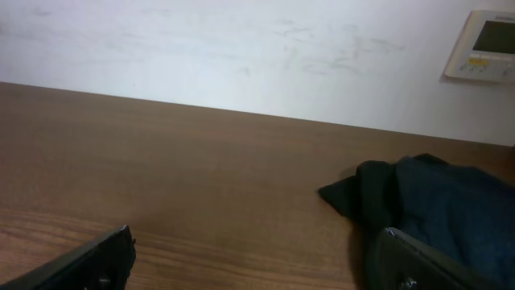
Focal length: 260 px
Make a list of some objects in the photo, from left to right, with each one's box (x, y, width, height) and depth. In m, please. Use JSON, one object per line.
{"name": "dark blue cloth", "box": [319, 155, 196, 134], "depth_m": 0.287}
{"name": "white wall thermostat", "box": [445, 10, 70, 71], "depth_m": 0.478}

